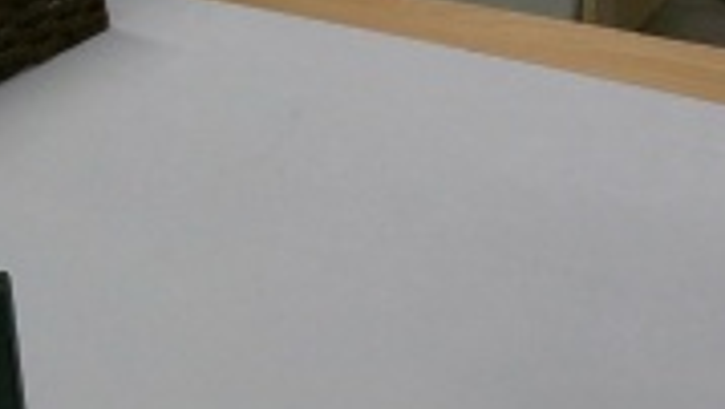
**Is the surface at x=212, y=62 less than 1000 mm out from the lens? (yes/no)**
Yes

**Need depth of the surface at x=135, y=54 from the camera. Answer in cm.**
It's roughly 53.6 cm from the lens.

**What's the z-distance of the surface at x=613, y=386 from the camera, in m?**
Close to 0.291 m.

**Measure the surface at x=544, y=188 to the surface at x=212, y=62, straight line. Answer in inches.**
About 8.8 in apart.

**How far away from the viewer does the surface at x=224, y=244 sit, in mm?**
It's about 372 mm away.

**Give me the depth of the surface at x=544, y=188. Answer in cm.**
Estimated at 38.6 cm.

